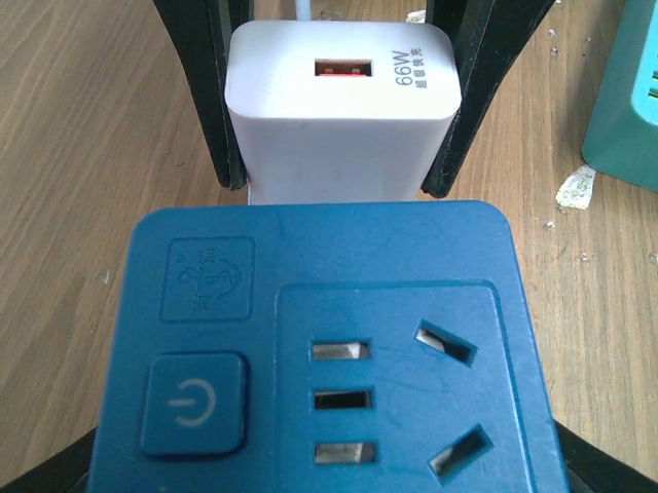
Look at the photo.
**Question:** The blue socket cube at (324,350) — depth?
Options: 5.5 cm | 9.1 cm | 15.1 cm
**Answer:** 5.5 cm

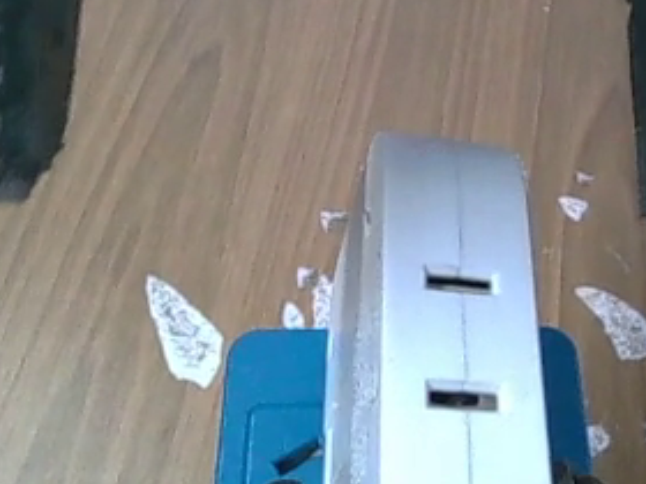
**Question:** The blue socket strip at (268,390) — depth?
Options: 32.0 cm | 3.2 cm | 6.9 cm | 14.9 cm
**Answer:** 14.9 cm

